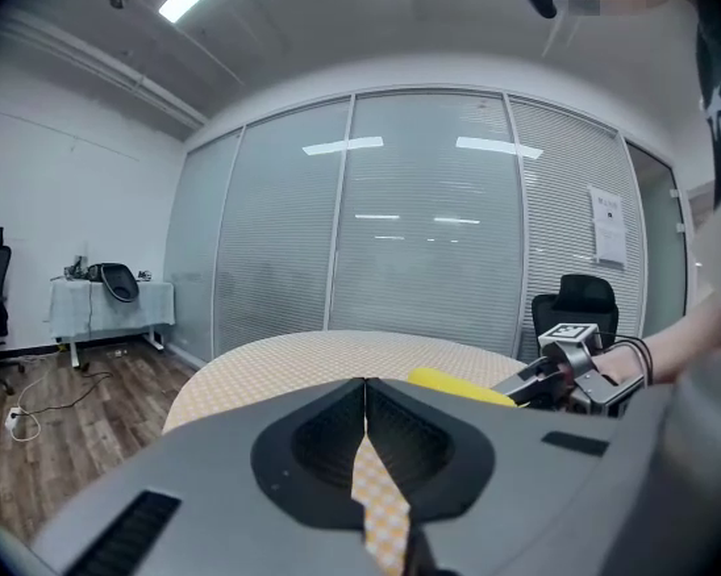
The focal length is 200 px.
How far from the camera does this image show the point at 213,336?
145.5 centimetres

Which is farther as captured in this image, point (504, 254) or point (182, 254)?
point (182, 254)

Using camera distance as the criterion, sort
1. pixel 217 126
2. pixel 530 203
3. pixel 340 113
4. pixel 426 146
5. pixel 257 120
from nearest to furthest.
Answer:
pixel 530 203 → pixel 426 146 → pixel 340 113 → pixel 257 120 → pixel 217 126

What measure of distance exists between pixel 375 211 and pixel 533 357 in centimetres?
122.4

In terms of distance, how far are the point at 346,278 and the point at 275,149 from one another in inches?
47.23

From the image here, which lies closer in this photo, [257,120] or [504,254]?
[504,254]

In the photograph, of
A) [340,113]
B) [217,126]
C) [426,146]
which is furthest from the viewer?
[217,126]

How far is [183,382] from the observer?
1.236 metres

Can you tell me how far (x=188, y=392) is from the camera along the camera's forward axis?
0.287 meters

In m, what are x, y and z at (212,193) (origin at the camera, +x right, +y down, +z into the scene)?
(-1.373, -0.869, 1.477)

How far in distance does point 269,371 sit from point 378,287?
0.767 m

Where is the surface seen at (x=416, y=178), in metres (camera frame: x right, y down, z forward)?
(0.327, -0.640, 1.042)

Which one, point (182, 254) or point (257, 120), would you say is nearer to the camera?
point (257, 120)

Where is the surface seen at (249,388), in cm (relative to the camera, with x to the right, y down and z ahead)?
(-23.0, 21.1, 35.6)

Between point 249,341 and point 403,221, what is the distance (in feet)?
4.438

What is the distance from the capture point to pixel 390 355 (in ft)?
2.114

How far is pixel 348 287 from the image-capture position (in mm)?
1152

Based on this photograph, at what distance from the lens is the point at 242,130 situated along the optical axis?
1.400 metres

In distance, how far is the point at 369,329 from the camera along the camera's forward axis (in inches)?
44.17

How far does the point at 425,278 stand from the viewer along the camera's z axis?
103.9cm

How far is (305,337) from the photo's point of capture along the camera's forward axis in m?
0.761

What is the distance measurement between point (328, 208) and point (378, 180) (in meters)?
0.352

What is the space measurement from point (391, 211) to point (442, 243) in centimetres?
34.3
